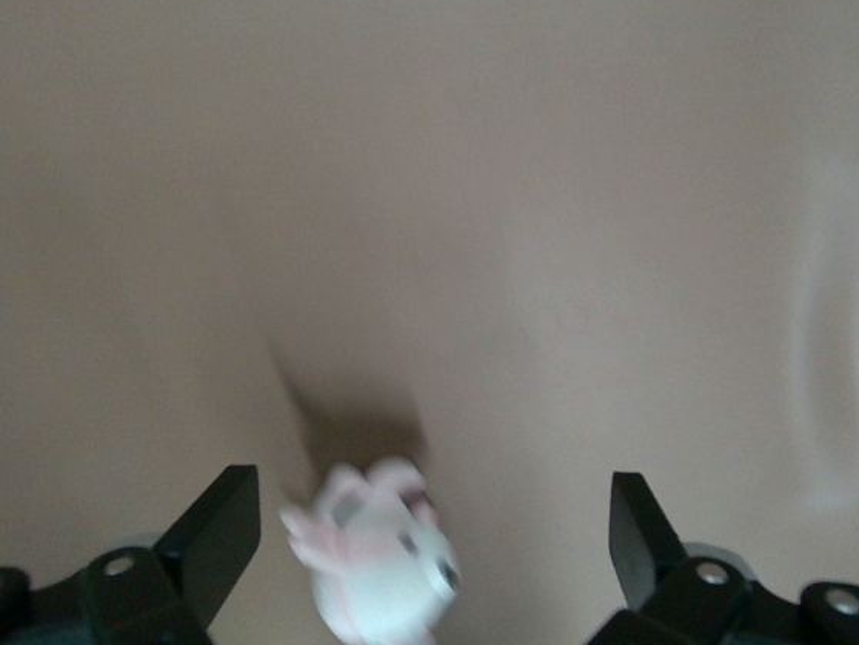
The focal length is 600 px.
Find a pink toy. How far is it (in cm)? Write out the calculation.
Location: (373, 548)
Opposite edges: (312, 583), (439, 532)
Apparent size = sqrt((439 - 312)^2 + (583 - 532)^2) = 137 px
Real size: about 11.0 cm
Depth = focal length * real size / apparent size = 600 * 11.0 / 137 = 48.2 cm
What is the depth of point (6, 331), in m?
0.529
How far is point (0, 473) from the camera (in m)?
0.584
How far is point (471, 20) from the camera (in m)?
0.438
